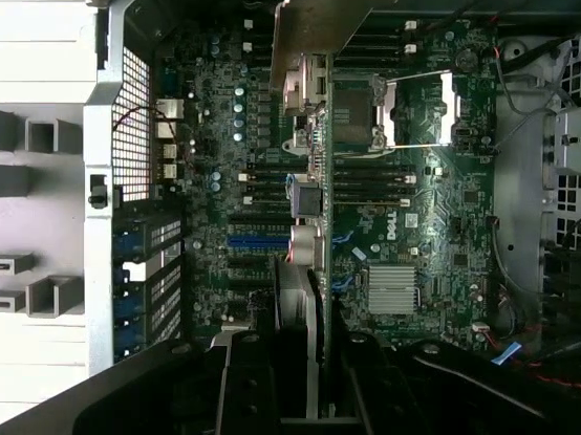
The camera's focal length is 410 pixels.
- What's the grasp width for the finned silver heatsink at (391, 282)? Use a full sentence.
- In reality, the finned silver heatsink at (391, 282) is 4.2cm wide.
- Depth estimate for the finned silver heatsink at (391, 282), please. Use a full sentence.
- From the viewpoint of this photo, the finned silver heatsink at (391, 282) is 37.6cm away.
